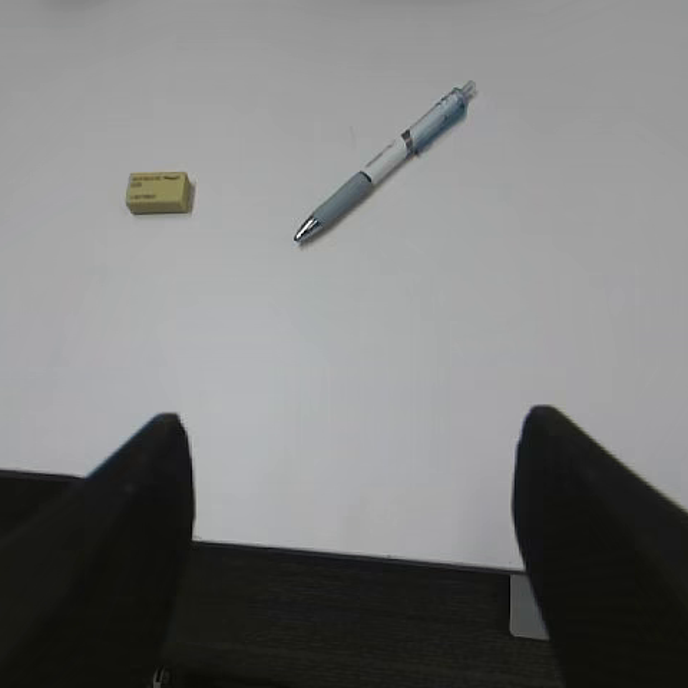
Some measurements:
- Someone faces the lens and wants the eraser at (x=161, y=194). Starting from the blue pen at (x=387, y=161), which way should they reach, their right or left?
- Right
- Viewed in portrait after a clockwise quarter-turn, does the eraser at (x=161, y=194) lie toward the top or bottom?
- Top
